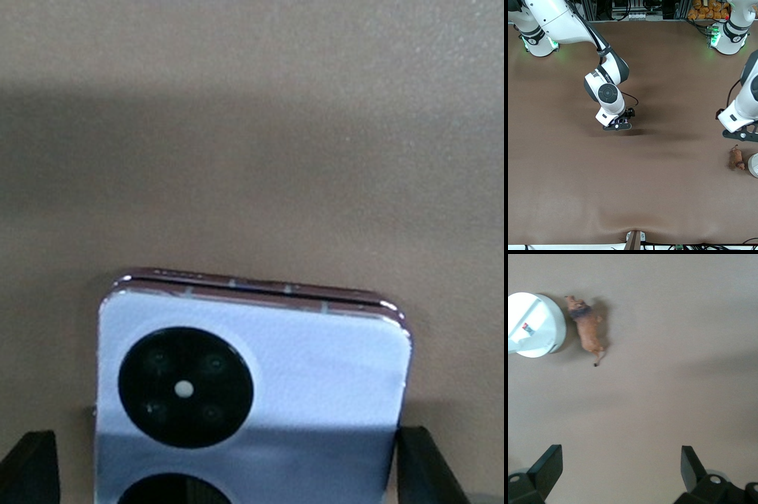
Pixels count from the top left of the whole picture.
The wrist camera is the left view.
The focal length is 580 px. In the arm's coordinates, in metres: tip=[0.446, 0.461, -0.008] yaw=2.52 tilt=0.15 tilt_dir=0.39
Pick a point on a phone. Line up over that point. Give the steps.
Phone: pixel (277, 378)
Going straight down, the gripper lands at: (228, 439)
Error right in the image ≈ 0.016 m
Error up in the image ≈ 0.031 m
Image right, in the arm's axes = (cos(yaw), sin(yaw)) = (cos(2.52), sin(2.52)) = (-0.813, 0.582)
Image up, in the arm's axes = (-sin(yaw), cos(yaw)) = (-0.582, -0.813)
Move = error right × image right + error up × image up = 0.016 × (-0.813, 0.582) + 0.031 × (-0.582, -0.813) = (-0.031, -0.016) m
New position = tip + move = (0.446, 0.461) + (-0.031, -0.016) = (0.415, 0.445) m
Length of the move = √((-0.031)² + (-0.016)²) = 0.035 m
Already lined up (within 0.02 m)? 0.035 ≥ 0.02, so no
